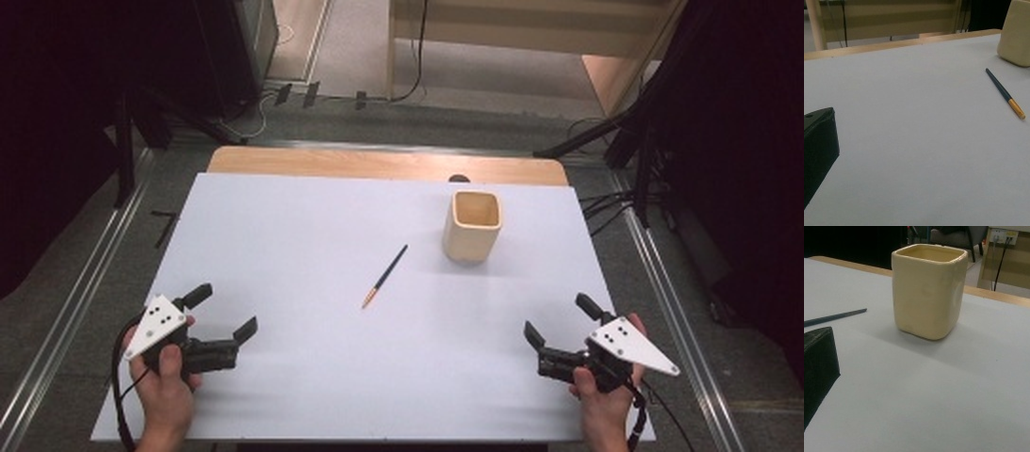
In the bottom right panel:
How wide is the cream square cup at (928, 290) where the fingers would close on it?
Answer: roughly 3.8 in
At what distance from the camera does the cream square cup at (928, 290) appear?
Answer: roughly 9.6 in
